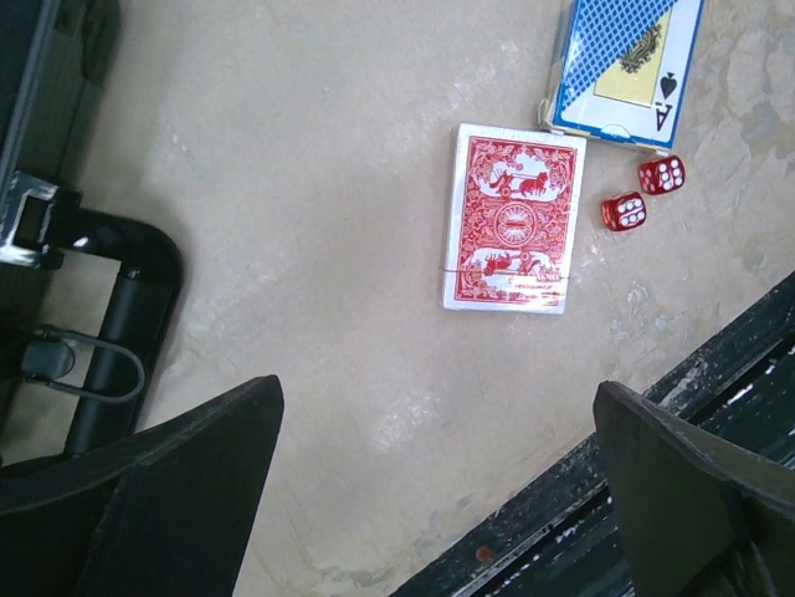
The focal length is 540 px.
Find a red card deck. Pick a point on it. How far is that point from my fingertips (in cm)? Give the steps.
Where the fingertips would meet: at (437, 389), depth ≈ 14.8 cm
Red card deck: at (517, 173), depth ≈ 26.3 cm
Forward = object depth − fingertip depth = 26.3 − 14.8 = 11.5 cm
Right of the fingertips ≈ 3.4 cm
Down from the fingertips ≈ -8.7 cm
Distance = √(forward² + right² + down²) = √(11.5² + 3.4² + (-8.7)²) = 14.8 cm
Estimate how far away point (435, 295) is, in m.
0.29
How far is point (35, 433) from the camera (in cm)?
26.0
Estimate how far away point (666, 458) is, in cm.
9.7
